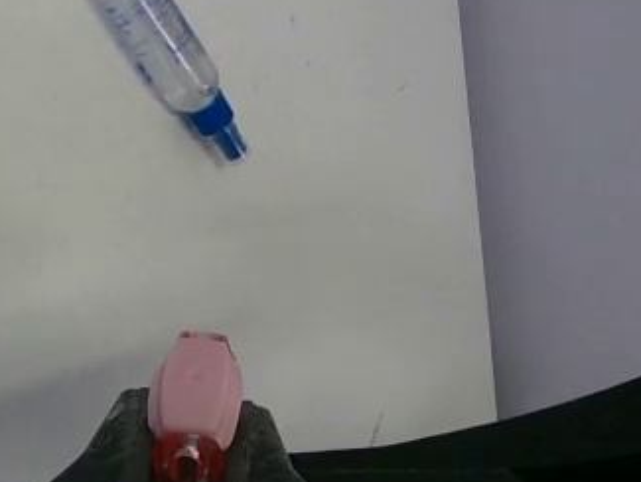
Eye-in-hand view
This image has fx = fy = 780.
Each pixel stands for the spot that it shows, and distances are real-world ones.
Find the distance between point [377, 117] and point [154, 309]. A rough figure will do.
28 cm

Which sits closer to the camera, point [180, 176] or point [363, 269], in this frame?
point [180, 176]

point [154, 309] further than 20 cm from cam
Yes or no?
yes

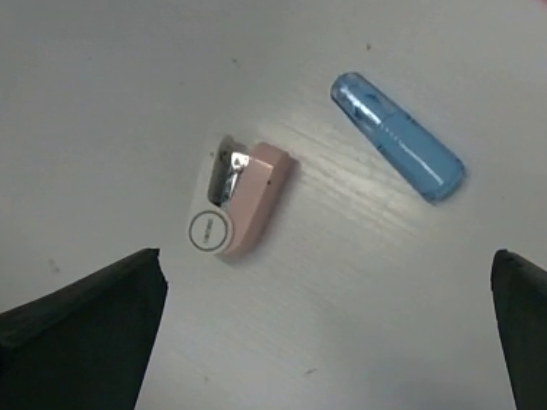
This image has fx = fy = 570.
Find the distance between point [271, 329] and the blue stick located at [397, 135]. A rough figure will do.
12 cm

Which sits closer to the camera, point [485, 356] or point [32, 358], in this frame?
point [32, 358]

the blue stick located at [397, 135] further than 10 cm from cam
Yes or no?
yes

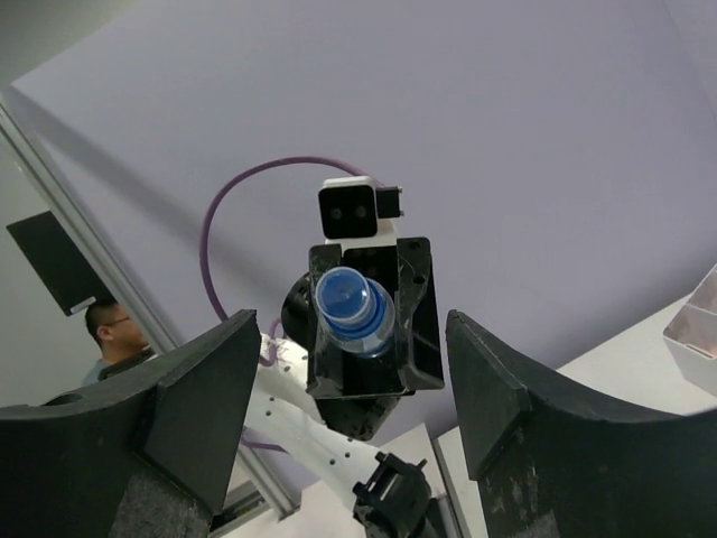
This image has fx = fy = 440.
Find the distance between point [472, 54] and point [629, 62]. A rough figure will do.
27 cm

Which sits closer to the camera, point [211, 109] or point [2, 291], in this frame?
point [211, 109]

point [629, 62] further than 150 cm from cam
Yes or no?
no

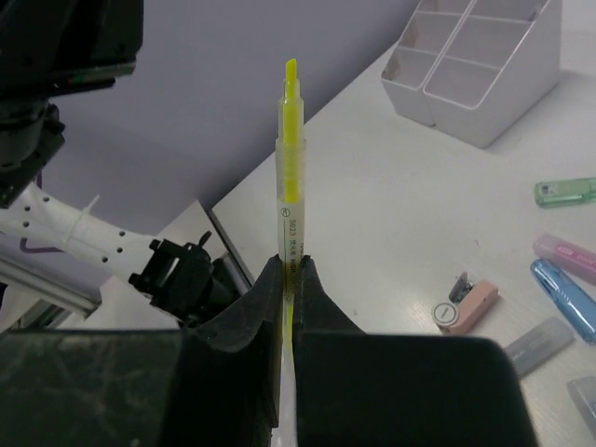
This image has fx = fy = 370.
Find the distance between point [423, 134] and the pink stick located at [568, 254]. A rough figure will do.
27 cm

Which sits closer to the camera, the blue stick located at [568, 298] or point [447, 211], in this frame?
the blue stick located at [568, 298]

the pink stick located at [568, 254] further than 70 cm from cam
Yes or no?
no

